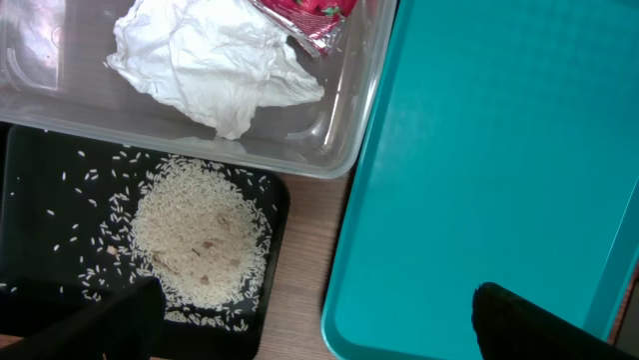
Left/right offset of the shallow black rectangular tray at pixel 38,270 with respect to the end effector? Answer in cm. Return JSON. Positive means right. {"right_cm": -27.1}
How far apart are the fingertips and the red wrapper at pixel 312,19? Answer in cm. Return JSON. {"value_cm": 22.8}
Forward distance along the gripper's axis, fingertips to the shallow black rectangular tray at pixel 38,270? Answer in cm. Return JSON. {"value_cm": 16.8}
